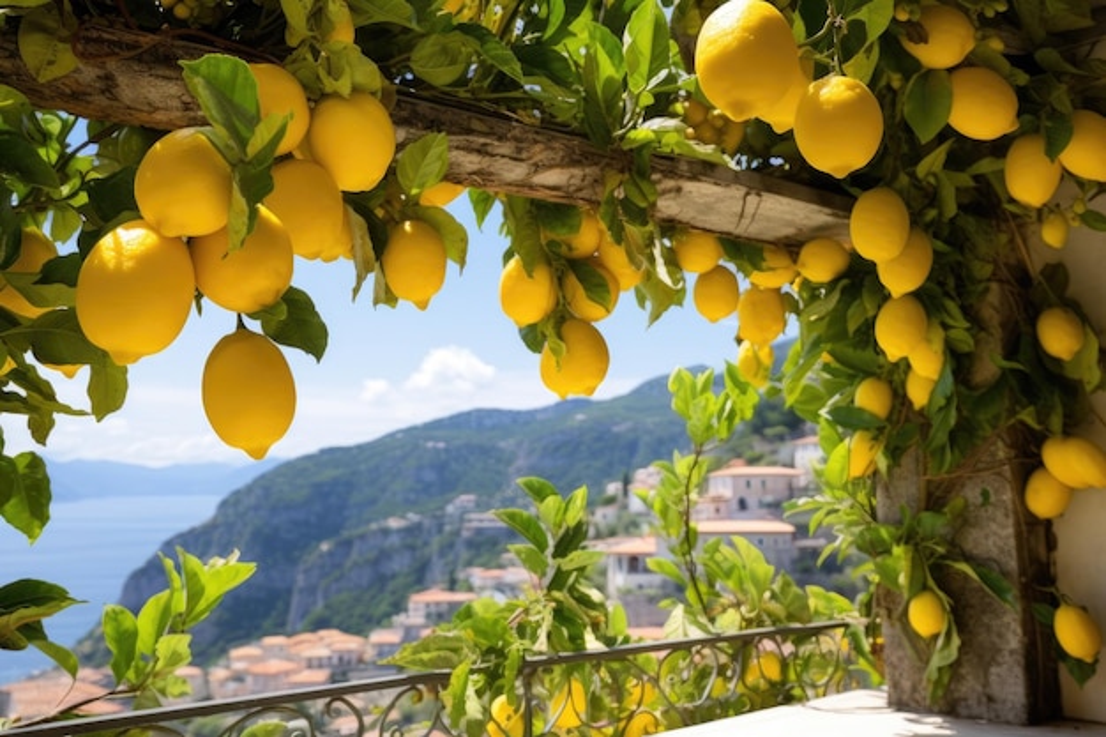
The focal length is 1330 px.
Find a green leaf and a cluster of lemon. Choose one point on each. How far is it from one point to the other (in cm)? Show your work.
Green leaf: pixel (225, 98), depth ≈ 90.7 cm
Cluster of lemon: pixel (205, 258), depth ≈ 94.8 cm
Offset in the image plane ≈ 10.9 cm
Depth offset = 94.8 - 90.7 = 4.1 cm
Straight-line distance = √(offset in the image plane² + depth offset²) = √(10.9² + 4.1²) = 11.6 cm
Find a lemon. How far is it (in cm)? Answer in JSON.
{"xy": [135, 292], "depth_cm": 90.0}
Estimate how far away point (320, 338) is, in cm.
107.7
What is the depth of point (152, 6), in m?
1.190
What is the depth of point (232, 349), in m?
0.983
